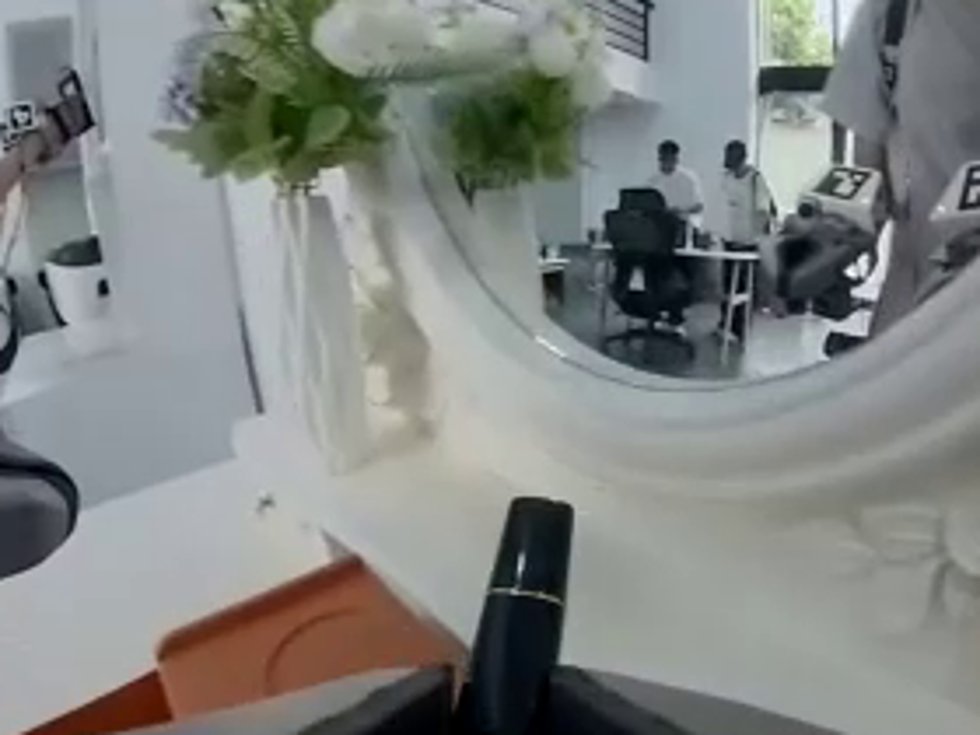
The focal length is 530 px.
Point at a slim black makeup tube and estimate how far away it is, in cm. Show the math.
Location: (523, 614)
Edge pixels: (477, 625), (560, 639)
Size in pixels = √((560 − 477)² + (639 − 625)²) = 84 px
Real size ≈ 2.0 cm
Distance = focal length × real size / size in pixels = 530 × 2.0 / 84 = 12.6 cm
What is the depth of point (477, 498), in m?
0.38
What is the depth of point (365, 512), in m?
0.36
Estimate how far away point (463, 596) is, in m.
0.29
